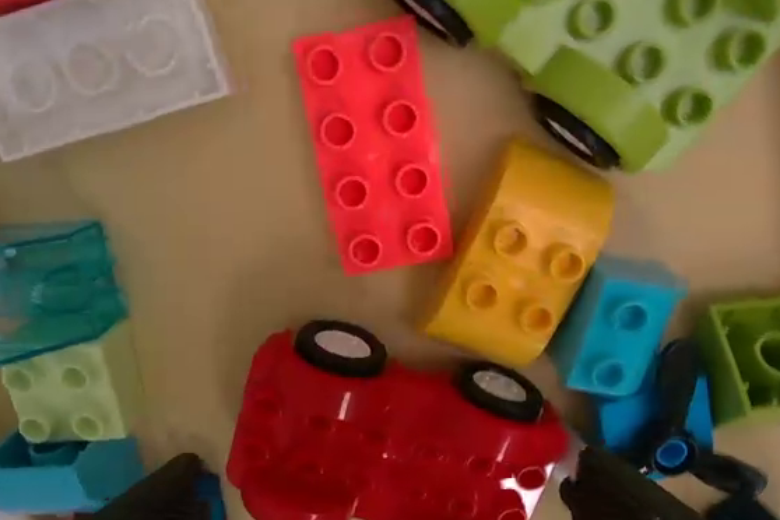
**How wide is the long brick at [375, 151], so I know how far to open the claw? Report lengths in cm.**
3.3 centimeters

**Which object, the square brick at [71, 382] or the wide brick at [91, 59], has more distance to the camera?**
the square brick

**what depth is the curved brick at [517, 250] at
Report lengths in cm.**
14.2 centimeters

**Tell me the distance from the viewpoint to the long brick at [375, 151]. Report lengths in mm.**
144 millimeters

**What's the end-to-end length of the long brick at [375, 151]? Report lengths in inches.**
2.4 inches

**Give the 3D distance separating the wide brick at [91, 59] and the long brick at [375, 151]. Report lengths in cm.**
7.5 centimeters

